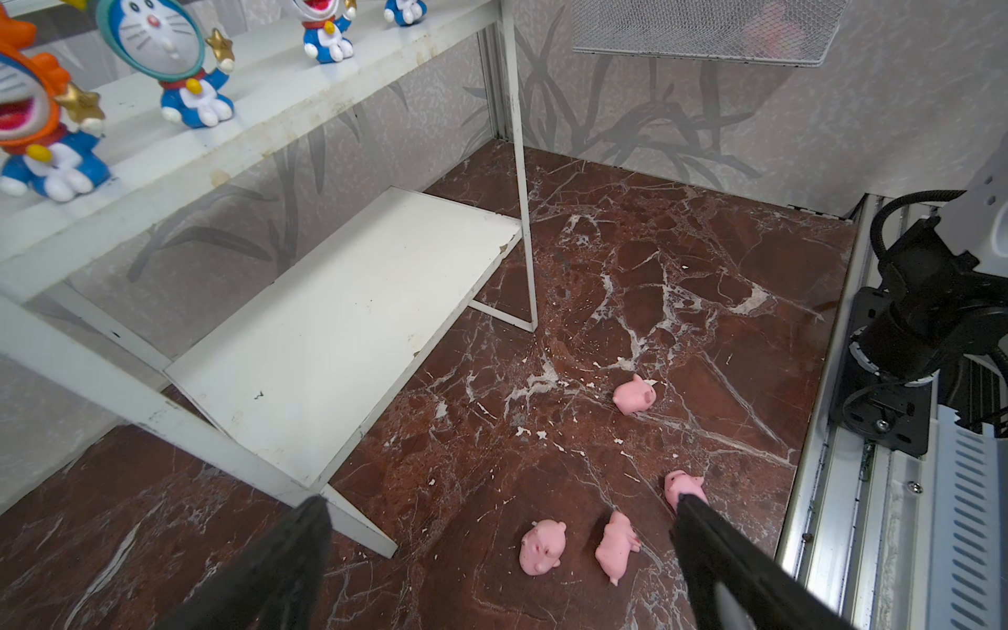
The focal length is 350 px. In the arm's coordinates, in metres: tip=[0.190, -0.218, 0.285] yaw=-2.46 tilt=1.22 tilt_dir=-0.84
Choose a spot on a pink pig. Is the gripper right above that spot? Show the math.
Pink pig: pixel (544, 543)
Where the gripper would land: (544, 617)
Gap right in the image ≈ 0.005 m
Gap up in the image ≈ 0.044 m
Image right, in the arm's axes = (cos(yaw), sin(yaw)) = (cos(-2.46), sin(-2.46)) = (-0.777, -0.630)
Image up, in the arm's axes = (-sin(yaw), cos(yaw)) = (0.630, -0.777)
Move = gap right * image right + gap up * image up = 0.005 * (-0.777, -0.630) + 0.044 * (0.630, -0.777) = (0.024, -0.037) m
Goal = tip + move = (0.190, -0.218) + (0.024, -0.037) = (0.214, -0.255) m
Distance to move = sqrt(0.024^2 + (-0.037)^2) = 0.044 m
Lined up (within 0.02 m)? 0.044 >= 0.02, so no
